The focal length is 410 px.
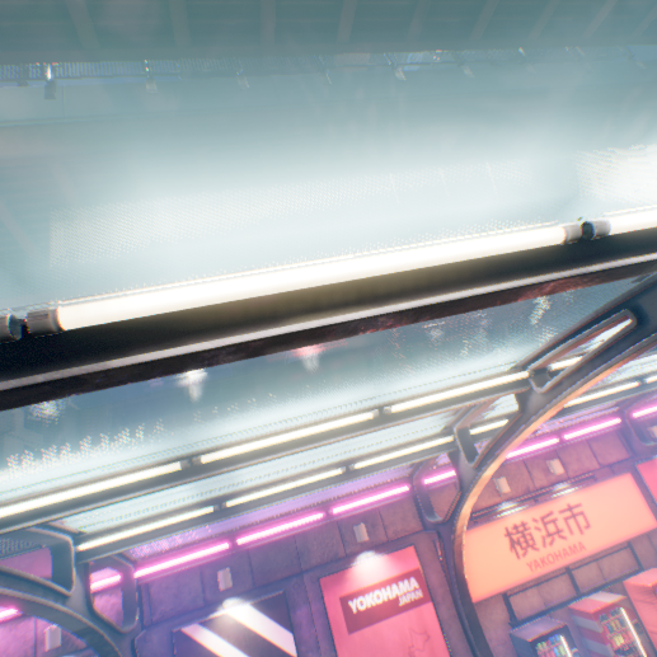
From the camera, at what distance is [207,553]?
943 cm

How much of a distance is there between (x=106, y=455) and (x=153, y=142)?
2656cm

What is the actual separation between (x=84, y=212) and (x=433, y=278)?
12.3 m

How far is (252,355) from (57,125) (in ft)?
39.1

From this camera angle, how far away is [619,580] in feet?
37.0

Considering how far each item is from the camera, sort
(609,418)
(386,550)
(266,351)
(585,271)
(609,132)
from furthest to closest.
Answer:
(609,132) → (609,418) → (386,550) → (585,271) → (266,351)

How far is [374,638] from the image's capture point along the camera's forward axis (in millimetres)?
9865

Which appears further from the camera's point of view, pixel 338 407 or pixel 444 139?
pixel 338 407

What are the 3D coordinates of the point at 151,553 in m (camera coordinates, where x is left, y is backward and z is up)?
(4.32, -9.94, -5.51)

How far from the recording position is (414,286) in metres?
1.92

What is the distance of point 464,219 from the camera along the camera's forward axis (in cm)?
1557

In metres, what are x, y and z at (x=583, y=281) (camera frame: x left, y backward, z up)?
(-1.33, -2.12, 0.24)

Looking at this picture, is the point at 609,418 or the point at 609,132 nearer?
the point at 609,418

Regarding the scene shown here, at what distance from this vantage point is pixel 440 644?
394 inches

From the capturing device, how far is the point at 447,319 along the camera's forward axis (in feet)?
128

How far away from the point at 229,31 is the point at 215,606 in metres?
13.2

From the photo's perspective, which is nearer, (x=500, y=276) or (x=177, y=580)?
(x=500, y=276)

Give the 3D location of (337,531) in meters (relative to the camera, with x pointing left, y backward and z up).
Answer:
(-0.24, -10.87, -5.44)

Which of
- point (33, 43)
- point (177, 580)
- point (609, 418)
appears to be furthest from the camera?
point (609, 418)

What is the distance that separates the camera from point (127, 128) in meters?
10.5

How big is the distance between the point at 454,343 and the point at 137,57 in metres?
34.2

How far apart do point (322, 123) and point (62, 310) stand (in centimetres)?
1184

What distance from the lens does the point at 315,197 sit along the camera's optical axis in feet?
44.2
